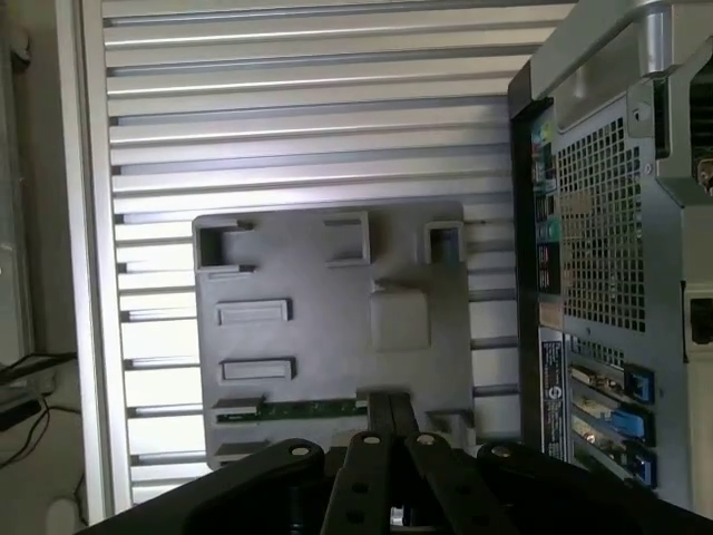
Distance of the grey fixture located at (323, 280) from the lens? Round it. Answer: around 35 cm
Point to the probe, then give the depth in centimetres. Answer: This image doesn't seem to have a probe in it.
